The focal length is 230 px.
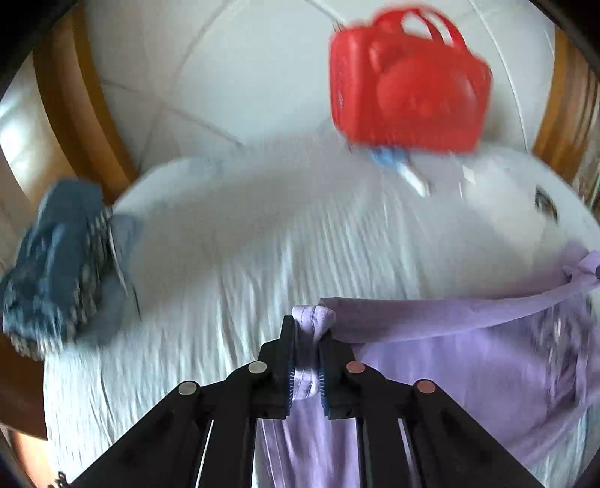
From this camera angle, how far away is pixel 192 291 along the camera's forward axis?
241 mm

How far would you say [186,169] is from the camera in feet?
1.366

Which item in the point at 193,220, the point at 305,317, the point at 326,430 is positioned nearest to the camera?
the point at 305,317

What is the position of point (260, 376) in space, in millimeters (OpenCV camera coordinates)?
(-14, 41, 70)

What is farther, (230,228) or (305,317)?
(230,228)

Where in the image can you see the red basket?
[408, 82]

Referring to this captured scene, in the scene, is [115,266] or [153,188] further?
[153,188]

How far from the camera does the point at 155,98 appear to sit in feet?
1.307

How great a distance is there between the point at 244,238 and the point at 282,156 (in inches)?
7.66

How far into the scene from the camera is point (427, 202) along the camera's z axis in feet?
0.950

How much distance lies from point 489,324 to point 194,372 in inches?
11.27

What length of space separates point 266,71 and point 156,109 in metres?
0.306

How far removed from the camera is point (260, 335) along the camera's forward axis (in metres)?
0.205

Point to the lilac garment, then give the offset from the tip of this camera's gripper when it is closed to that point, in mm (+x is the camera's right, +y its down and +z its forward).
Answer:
[450,360], offset (145, 66, 42)

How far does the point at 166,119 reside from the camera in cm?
46.5

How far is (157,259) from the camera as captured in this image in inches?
10.94

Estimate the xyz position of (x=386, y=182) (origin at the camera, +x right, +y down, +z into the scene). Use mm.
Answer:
(129, -112, 320)

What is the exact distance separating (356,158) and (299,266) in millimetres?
233

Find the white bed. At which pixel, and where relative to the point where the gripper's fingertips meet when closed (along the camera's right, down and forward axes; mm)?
(262, 233), offset (-48, -64, 151)

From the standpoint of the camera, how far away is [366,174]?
33.5cm
